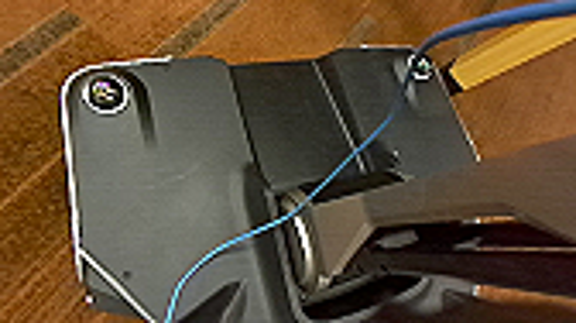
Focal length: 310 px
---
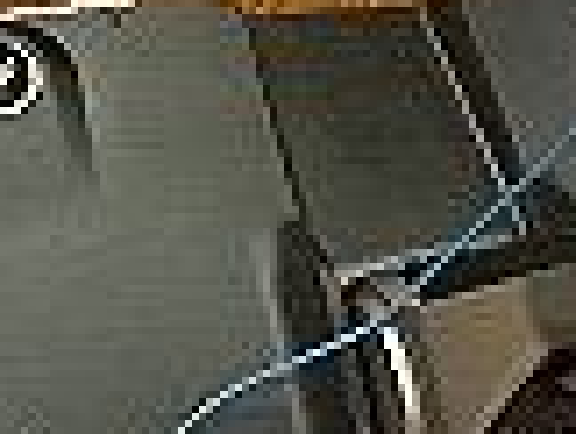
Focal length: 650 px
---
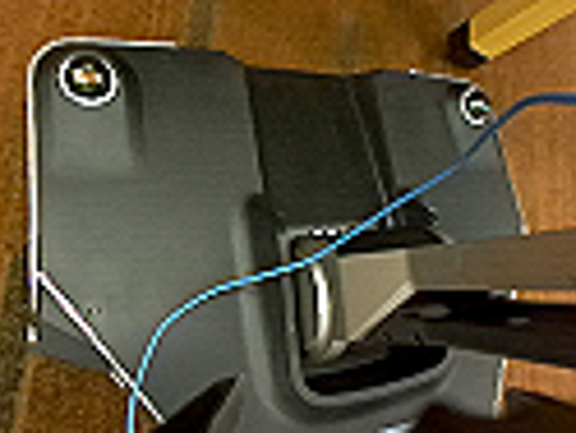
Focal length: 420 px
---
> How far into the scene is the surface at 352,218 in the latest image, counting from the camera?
approx. 53.4cm
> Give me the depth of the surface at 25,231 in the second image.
approx. 41.1cm
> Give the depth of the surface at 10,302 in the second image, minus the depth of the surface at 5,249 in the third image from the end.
-17.2cm
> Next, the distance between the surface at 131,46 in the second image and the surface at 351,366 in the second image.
approx. 26.7cm
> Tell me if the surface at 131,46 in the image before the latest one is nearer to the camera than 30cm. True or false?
false
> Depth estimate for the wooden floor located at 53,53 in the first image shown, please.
approx. 66.1cm
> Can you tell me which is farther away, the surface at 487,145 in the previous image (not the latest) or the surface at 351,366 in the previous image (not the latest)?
the surface at 487,145 in the previous image (not the latest)
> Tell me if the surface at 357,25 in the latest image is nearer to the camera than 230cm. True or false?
true
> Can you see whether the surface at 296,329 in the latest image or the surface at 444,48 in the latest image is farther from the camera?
the surface at 444,48 in the latest image
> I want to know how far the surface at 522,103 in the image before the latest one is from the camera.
approx. 51.5cm
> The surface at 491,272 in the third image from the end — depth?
approx. 18.4cm
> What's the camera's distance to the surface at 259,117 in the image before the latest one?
approx. 45.8cm
